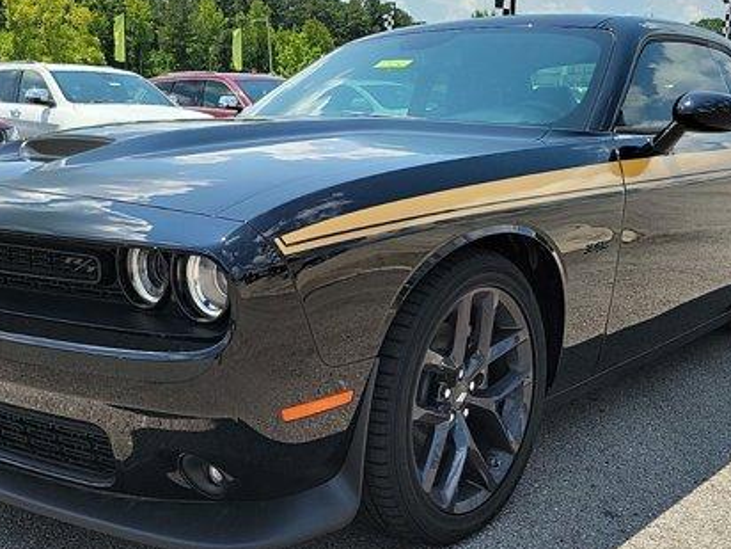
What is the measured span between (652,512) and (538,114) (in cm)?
120

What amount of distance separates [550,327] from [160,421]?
1238 millimetres

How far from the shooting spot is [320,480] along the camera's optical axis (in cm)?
191

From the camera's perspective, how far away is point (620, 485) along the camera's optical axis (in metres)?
2.70

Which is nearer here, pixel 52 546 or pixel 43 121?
pixel 52 546

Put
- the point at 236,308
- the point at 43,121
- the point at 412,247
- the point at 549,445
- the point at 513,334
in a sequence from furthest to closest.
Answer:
1. the point at 43,121
2. the point at 549,445
3. the point at 513,334
4. the point at 412,247
5. the point at 236,308

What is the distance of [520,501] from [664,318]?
90 cm

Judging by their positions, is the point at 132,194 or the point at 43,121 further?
the point at 43,121

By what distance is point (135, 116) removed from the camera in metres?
9.92

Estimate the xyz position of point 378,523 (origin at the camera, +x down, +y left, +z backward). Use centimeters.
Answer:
(58, -3, -213)

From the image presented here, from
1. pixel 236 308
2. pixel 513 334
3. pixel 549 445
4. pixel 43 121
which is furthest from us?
pixel 43 121

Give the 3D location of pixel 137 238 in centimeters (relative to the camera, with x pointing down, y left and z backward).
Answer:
(-7, 44, -173)

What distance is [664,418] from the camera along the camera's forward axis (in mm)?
3296

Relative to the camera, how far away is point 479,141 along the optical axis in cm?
250

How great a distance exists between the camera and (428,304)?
2026 millimetres

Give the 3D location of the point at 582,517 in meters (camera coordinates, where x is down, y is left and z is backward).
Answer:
(0.66, -0.58, -2.48)

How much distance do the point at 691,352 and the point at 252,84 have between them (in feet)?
28.4

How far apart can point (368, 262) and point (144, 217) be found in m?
0.46

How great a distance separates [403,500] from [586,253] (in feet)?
2.98

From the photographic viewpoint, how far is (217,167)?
206 cm

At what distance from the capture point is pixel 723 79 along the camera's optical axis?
374cm

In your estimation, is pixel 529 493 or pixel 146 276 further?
pixel 529 493

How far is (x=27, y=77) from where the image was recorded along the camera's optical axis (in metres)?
10.7
